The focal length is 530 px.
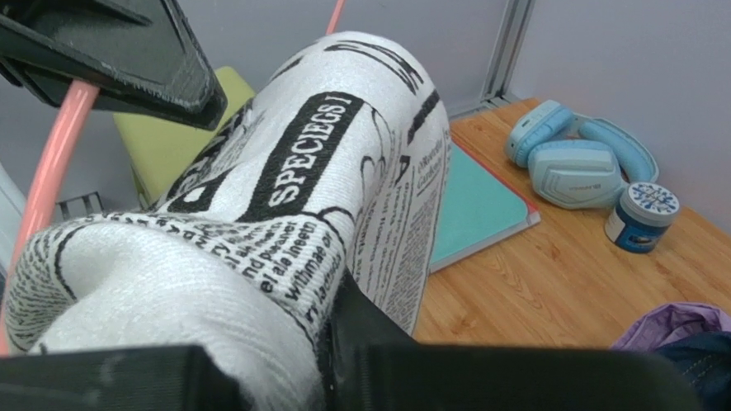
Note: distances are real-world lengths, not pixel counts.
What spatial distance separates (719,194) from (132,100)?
822mm

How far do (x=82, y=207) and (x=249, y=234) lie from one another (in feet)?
2.276

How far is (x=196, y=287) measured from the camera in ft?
0.240

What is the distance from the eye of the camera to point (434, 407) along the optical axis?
0.108ft

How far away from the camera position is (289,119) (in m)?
0.134

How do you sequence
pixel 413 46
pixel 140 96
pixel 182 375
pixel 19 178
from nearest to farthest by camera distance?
pixel 182 375, pixel 140 96, pixel 19 178, pixel 413 46

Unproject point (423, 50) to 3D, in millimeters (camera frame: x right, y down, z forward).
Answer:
(92, -252, 879)

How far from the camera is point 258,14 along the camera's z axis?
2.212ft

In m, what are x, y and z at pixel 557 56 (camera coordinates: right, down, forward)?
(0.313, -0.246, 0.911)

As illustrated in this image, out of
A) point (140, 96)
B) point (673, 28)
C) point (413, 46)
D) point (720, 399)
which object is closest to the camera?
point (140, 96)

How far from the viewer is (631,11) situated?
78.4 cm

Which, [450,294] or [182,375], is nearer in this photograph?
[182,375]

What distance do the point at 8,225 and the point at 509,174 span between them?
2.163ft

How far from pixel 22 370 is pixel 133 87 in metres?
0.141

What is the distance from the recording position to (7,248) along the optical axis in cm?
38.8

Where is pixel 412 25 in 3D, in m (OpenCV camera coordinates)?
(0.071, -0.278, 0.834)

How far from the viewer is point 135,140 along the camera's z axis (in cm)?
51.8

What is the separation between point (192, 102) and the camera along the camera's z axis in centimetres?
15.5

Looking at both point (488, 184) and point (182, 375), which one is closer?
point (182, 375)

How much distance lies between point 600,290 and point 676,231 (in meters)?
0.175

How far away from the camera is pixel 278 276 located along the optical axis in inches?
3.43

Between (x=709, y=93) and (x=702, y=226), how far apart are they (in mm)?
181

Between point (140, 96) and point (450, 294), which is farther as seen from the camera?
point (450, 294)
